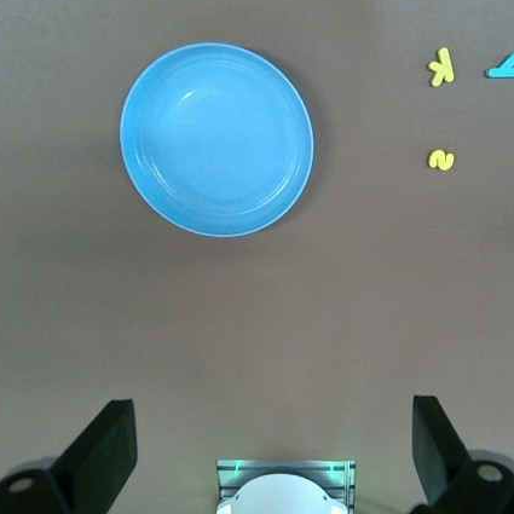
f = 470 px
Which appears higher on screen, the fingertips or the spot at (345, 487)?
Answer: The fingertips.
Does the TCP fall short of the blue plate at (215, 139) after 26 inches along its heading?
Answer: No.
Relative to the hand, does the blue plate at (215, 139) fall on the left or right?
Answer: left
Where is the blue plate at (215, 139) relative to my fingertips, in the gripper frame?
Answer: 3.4 inches left, 5.0 inches up, 13.5 inches forward.
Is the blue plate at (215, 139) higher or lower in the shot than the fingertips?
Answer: Higher.
